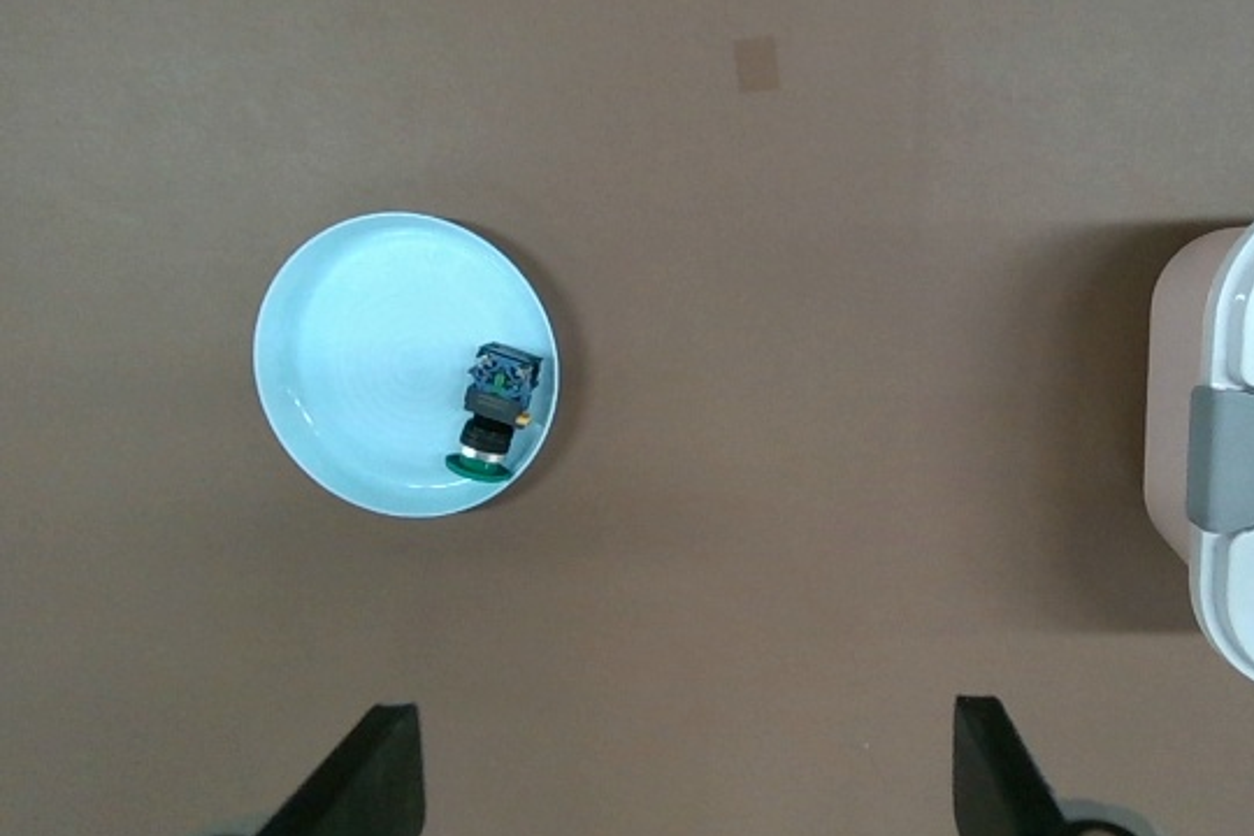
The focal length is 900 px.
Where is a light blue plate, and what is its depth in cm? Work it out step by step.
Location: (375, 319)
Edge pixels: (254, 365), (556, 365)
Apparent size = 556 - 254 = 302 px
Real size ≈ 18.4 cm
Distance from the camera = focal length · real size / apparent size = 900 · 18.4 / 302 = 54.8 cm
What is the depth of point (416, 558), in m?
0.578
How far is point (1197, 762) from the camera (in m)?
0.583
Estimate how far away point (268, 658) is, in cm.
59.4
